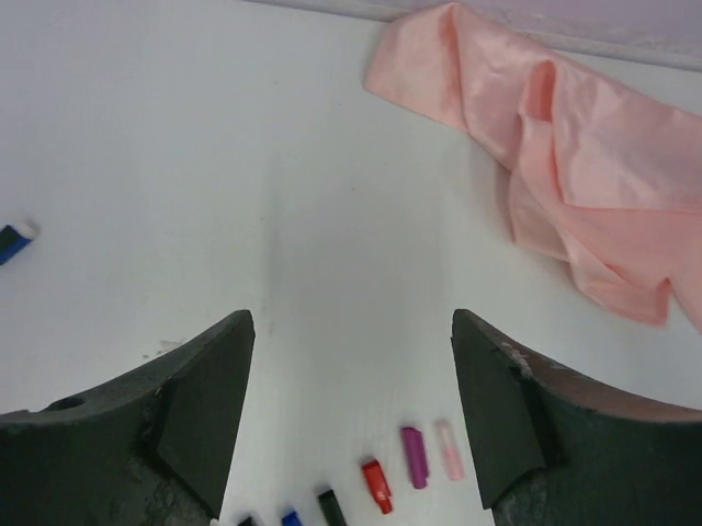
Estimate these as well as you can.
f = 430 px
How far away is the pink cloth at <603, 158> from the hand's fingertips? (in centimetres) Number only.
29.5
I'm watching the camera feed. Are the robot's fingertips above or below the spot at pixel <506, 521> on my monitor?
above
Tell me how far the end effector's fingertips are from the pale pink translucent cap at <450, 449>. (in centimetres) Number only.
21.6
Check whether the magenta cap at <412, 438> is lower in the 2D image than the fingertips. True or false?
true
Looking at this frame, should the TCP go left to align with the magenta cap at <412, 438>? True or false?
false
